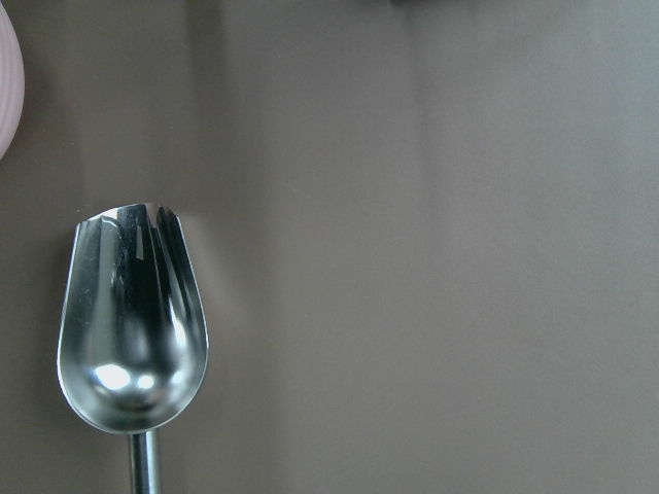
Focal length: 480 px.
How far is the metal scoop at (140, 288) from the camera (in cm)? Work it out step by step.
Real size ≈ 14.7 cm
Edges: (122, 434), (151, 205)
Size in pixels = √((151 − 122)² + (434 − 205)²) = 231 px
Depth = focal length × real size ÷ size in pixels = 480 × 14.7 ÷ 231 = 30.5 cm
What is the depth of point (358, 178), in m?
0.33
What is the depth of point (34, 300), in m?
0.34
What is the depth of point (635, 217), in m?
0.32
